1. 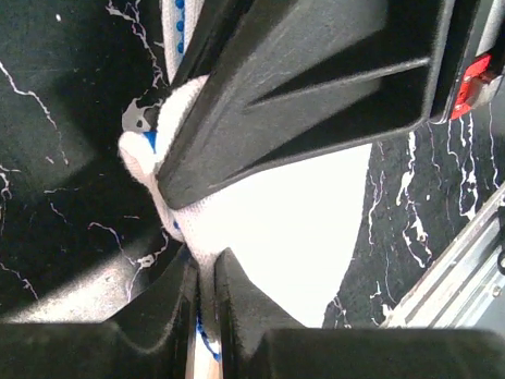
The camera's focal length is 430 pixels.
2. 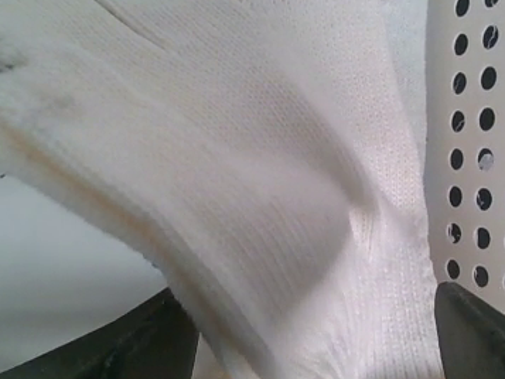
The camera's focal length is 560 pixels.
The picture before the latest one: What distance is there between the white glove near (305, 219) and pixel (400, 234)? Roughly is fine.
about 10 cm
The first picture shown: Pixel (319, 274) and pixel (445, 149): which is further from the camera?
pixel (445, 149)
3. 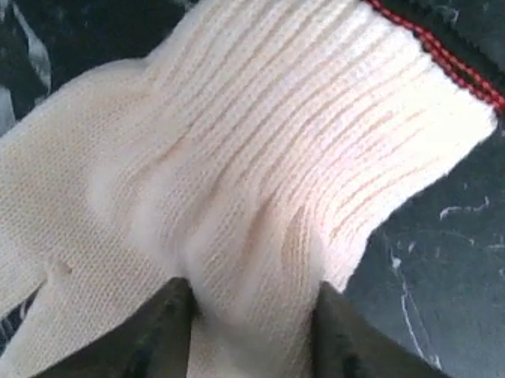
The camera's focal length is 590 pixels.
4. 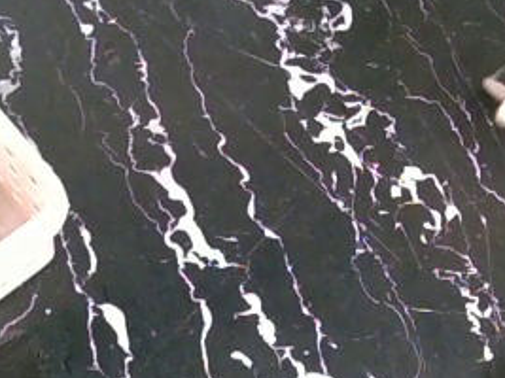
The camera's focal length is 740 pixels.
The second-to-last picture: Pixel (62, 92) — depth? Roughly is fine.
about 14 cm
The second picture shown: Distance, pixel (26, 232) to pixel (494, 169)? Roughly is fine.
about 16 cm
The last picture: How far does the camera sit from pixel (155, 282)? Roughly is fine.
about 37 cm
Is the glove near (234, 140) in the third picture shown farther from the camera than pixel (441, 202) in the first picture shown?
no
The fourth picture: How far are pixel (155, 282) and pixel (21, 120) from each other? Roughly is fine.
about 11 cm
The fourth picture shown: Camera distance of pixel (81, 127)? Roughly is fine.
about 40 cm
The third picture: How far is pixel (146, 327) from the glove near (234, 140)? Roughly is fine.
about 5 cm
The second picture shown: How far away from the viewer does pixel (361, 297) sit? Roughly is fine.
about 17 cm
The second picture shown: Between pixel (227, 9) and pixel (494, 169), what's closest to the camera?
pixel (227, 9)
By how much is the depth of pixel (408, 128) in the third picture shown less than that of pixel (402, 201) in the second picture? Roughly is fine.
5 cm
